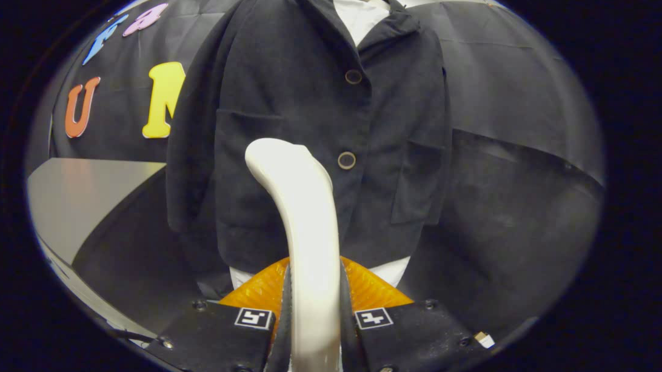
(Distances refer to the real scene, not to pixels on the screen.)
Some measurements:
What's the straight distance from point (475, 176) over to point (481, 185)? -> Around 3 cm, point to point.
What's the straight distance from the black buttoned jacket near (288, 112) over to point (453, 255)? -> Around 55 cm, point to point.
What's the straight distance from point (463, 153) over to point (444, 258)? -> Around 33 cm, point to point.
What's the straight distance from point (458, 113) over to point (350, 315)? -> Around 56 cm, point to point.
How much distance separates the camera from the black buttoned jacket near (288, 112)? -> Looks like 17 cm.
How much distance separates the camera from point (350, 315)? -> Estimated at 7 cm.
